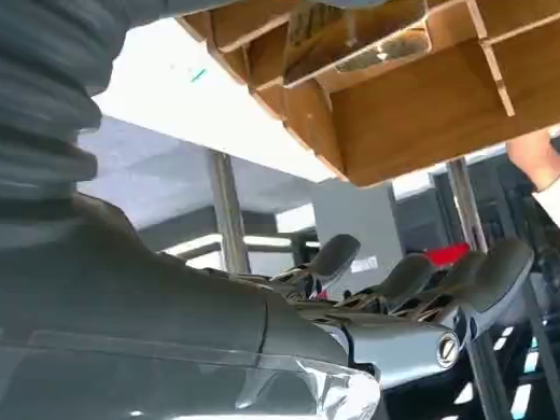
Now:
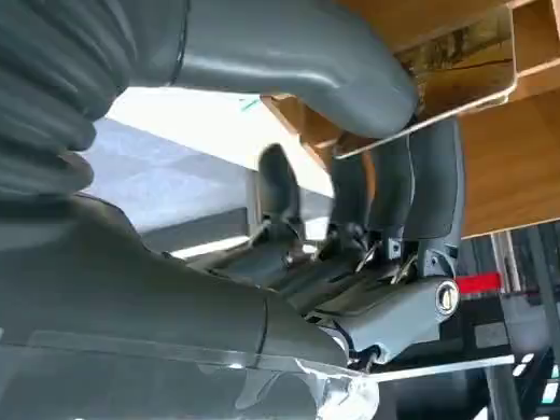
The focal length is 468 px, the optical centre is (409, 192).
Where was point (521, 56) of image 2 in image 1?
out of view
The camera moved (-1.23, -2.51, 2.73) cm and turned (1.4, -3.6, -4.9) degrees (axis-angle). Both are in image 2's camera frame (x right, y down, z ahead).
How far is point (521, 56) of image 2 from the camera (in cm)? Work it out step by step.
Match in image 1: out of view, so can't triangulate
Depth ≈ 16.1 cm
